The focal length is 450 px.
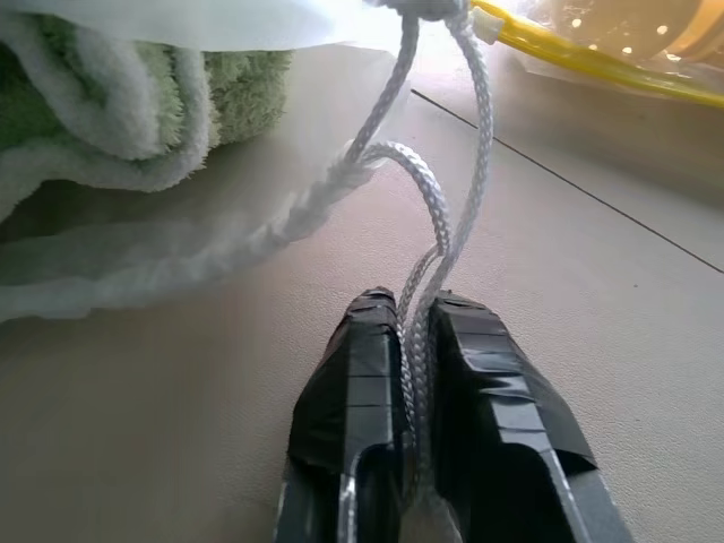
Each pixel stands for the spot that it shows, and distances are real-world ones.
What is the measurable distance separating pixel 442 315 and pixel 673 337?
0.09 m

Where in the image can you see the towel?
(103, 108)

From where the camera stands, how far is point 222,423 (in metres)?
0.09

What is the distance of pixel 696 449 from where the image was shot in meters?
0.10

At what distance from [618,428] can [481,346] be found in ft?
0.19

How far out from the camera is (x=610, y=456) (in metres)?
0.10

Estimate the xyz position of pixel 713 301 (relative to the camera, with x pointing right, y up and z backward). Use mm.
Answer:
(109, -10, -133)

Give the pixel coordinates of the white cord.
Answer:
(436,216)

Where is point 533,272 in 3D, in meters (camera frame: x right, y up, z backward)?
(0.054, -0.001, -0.133)

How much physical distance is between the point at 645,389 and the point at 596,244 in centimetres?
5.4

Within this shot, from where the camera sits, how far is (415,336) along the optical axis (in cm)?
8.0

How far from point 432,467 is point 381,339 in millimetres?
23

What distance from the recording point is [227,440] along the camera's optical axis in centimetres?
8.9

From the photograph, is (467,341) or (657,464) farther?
(657,464)

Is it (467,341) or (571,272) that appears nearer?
(467,341)

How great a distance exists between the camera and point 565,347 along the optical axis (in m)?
0.12

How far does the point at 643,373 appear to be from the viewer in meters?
0.11

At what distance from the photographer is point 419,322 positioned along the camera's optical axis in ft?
0.27

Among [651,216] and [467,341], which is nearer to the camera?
[467,341]
